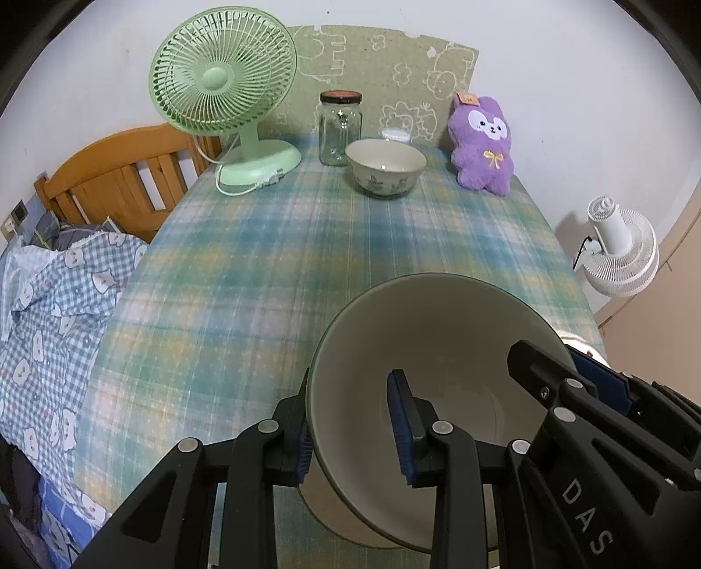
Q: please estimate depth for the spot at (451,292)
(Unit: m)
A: approximately 0.131 m
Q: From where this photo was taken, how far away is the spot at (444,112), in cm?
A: approximately 44.9 cm
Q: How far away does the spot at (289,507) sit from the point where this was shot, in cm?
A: approximately 17.4 cm
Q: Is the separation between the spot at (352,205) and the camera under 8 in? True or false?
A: false
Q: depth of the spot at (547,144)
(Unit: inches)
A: approximately 17.6 in
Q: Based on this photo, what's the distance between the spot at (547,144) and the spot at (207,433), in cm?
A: approximately 84.4 cm
